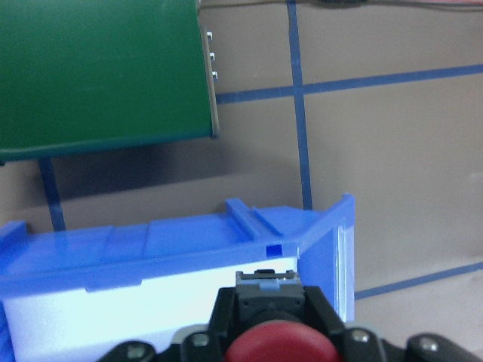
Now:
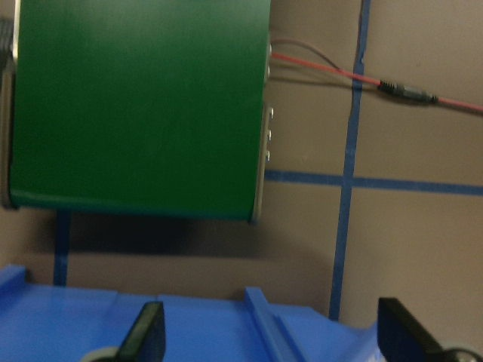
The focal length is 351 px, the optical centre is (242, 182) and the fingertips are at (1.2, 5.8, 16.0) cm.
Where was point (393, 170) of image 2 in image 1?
[338, 71]
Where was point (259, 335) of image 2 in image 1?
[241, 229]
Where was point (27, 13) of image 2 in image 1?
out of view
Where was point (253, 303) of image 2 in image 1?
[232, 207]
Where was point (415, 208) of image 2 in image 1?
[364, 102]
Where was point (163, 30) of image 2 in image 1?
out of view
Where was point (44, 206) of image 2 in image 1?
[27, 158]
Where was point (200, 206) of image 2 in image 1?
[164, 131]
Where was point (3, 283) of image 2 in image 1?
[5, 235]
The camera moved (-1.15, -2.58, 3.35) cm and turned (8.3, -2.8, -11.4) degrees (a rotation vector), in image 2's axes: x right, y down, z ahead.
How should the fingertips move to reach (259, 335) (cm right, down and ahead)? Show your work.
Match in image 1: (241, 229)
Lens distortion: small
Without the rotation = (241, 229) rotated by (-8.3, 2.8, 11.4) degrees = (244, 282)
Disparity in y = 282 - 335 = -53 px
Pixels from centre = 282 - 182 = 100 px
Depth = (focal length × move down - pixels from centre × move ahead) / disparity = (351 × (-2.58) - 100 × 3.35) / (-53) = (-905.58 - 335) / (-53) = -1240.58 / (-53) = 23.4 cm
Right of the camera = (x - centre x) × depth / focal length = (259 - 242) × 23.4 / 351 = 1.1 cm
Down from the camera = (y - centre y) × depth / focal length = (335 - 182) × 23.4 / 351 = 10.2 cm
From the fingertips = (right, down, depth) - fingertips = (1.1, 10.2, 23.4) - (1.2, 5.8, 16.0) = (-0.1, 4.4, 7.4) cm
Would the fingertips close on that exact spot? no
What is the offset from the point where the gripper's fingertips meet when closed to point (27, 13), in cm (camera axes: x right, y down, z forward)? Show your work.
Match in image 1: out of view, so can't triangulate
Depth by eye ≈ 19.9 cm
Right of the camera ≈ -12.3 cm
Down from the camera ≈ -9.7 cm
From the fingertips = (right, down, depth) - fingertips = (-12.3, -9.7, 19.9) - (1.2, 5.8, 16.0) = (-13.5, -15.5, 3.9) cm
Would the fingertips close on that exact spot? no
